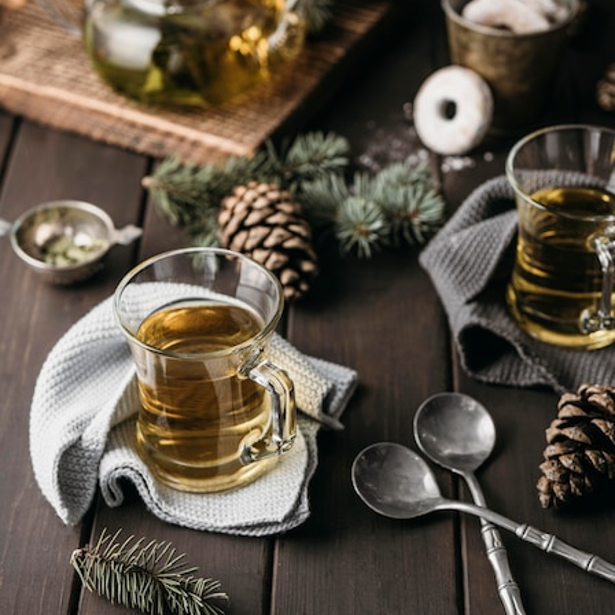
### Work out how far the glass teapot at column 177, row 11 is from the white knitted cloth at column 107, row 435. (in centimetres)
31.1

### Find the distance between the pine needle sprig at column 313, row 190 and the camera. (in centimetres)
103.6

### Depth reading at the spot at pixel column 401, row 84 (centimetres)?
116.6

